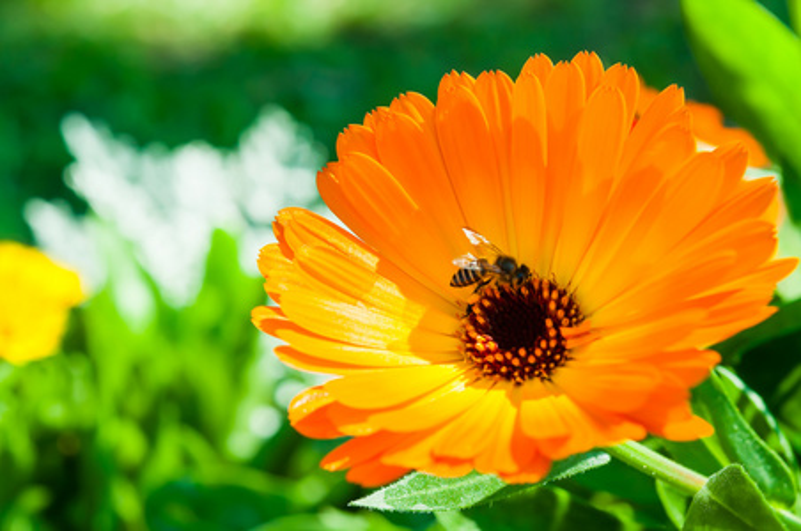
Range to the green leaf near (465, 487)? About 19.0 cm from the camera.
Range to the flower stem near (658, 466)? About 18.4 cm from the camera.
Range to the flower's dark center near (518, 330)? About 23.7 cm from the camera.
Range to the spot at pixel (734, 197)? About 18.4 cm from the camera.
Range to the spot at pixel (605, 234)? About 20.5 cm from the camera.
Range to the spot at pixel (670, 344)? About 17.3 cm from the camera.
